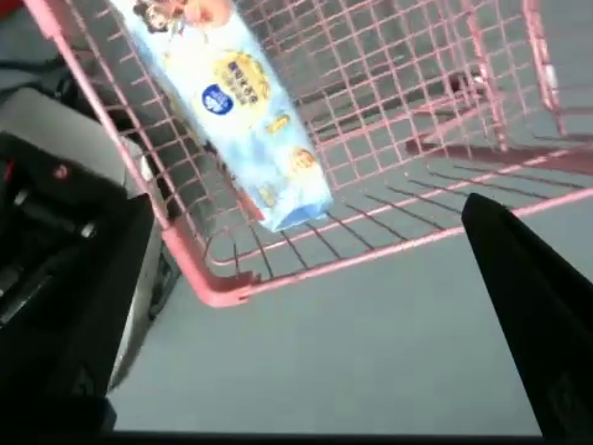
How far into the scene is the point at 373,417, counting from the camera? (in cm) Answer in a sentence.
From where the picture was taken, the point at 373,417 is about 128.0 cm away.

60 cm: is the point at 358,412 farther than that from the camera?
yes

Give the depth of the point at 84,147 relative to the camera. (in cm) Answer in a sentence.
The image puts the point at 84,147 at a depth of 77.4 cm.

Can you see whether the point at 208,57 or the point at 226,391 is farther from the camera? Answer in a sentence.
Depth comparison of the point at 208,57 and the point at 226,391: the farther is the point at 226,391.

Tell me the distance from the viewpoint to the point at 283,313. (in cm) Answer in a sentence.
Looking through the camera, the point at 283,313 is about 110.6 cm away.

